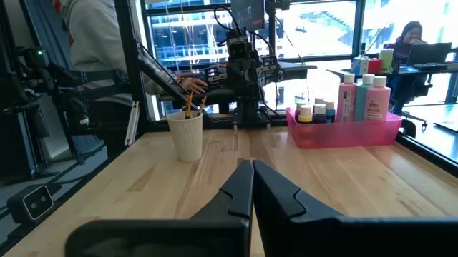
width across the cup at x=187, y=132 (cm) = 6.9
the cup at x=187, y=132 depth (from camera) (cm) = 52.0
